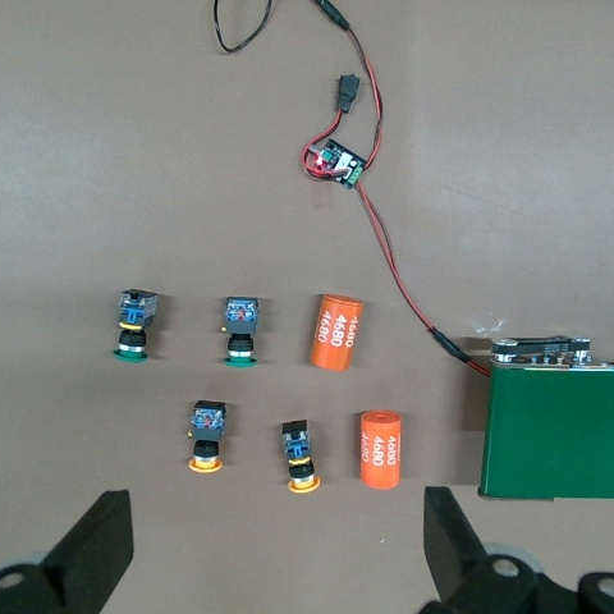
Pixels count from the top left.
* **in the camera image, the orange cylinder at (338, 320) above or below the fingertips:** above
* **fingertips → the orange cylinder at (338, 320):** 0.38 m
